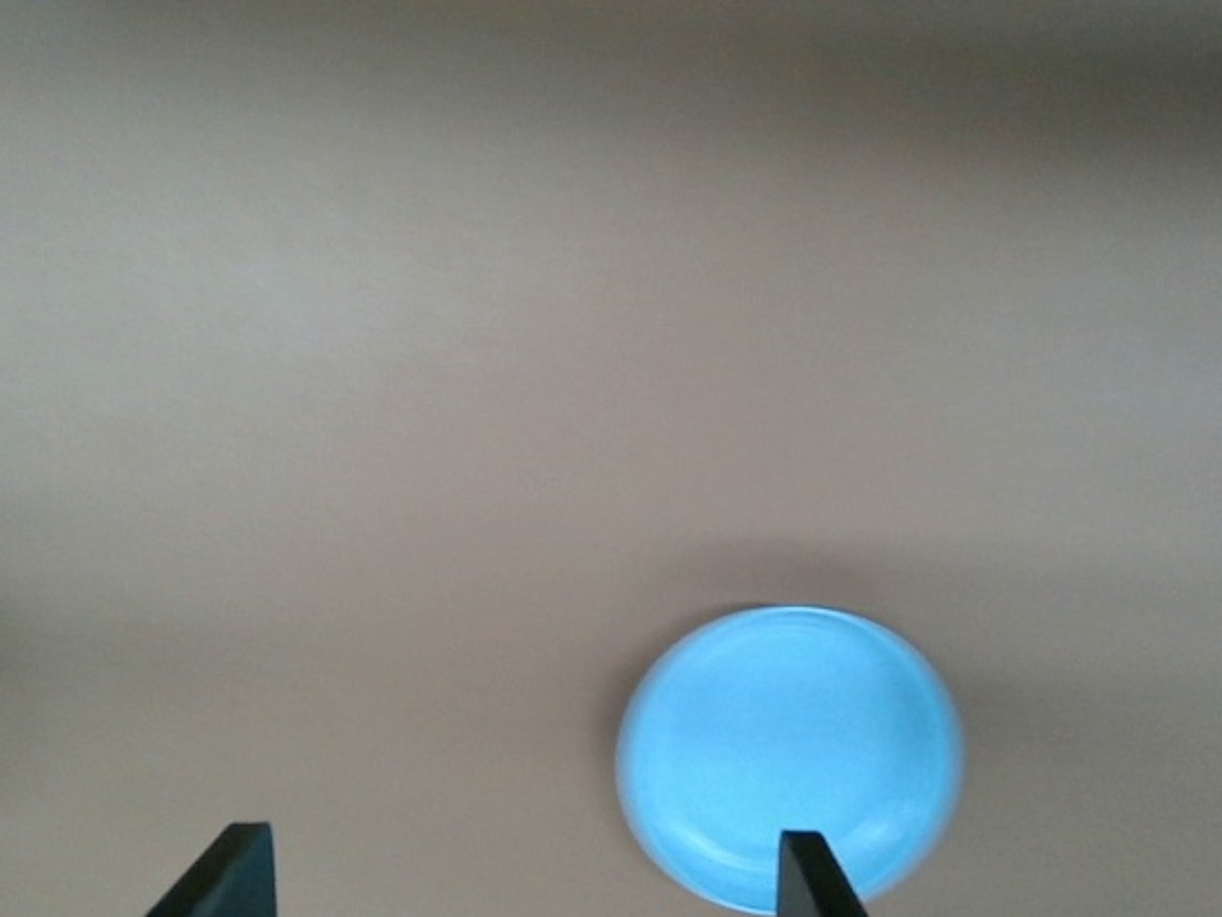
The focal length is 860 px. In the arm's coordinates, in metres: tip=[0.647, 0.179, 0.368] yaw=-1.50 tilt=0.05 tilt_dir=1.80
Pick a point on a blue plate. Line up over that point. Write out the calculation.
Blue plate: pixel (802, 718)
Spot straight below the gripper: (593, 556)
Gap right in the image ≈ 0.130 m
Gap up in the image ≈ -0.104 m
Image right, in the arm's axes = (cos(yaw), sin(yaw)) = (cos(-1.50), sin(-1.50)) = (0.071, -0.997)
Image up, in the arm's axes = (-sin(yaw), cos(yaw)) = (0.997, 0.071)
Move = gap right × image right + gap up × image up = 0.130 × (0.071, -0.997) + (-0.104) × (0.997, 0.071) = (-0.094, -0.137) m
New position = tip + move = (0.647, 0.179) + (-0.094, -0.137) = (0.553, 0.042) m
Distance to move = √((-0.094)² + (-0.137)²) = 0.166 m
Lined up already (within 0.02 m)? 0.166 ≥ 0.02, so no
